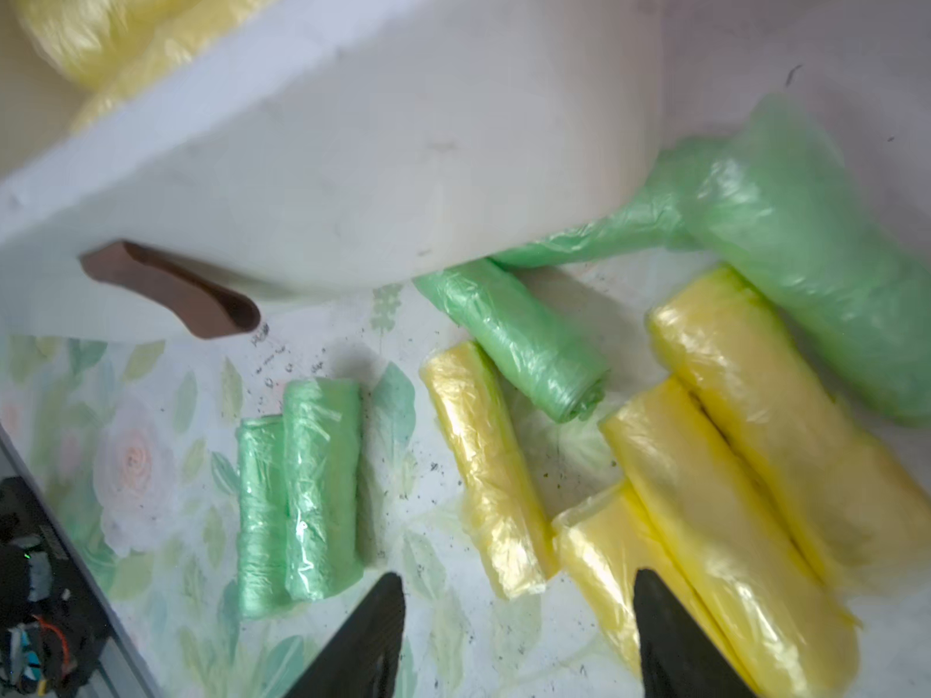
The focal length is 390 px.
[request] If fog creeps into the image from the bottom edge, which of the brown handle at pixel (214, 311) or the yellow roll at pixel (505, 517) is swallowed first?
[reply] the yellow roll
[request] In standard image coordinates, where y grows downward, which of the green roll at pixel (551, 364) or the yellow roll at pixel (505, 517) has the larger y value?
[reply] the yellow roll
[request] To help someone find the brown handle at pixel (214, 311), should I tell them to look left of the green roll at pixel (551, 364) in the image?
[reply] yes
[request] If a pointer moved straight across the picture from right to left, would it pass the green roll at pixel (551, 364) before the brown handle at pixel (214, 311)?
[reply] yes
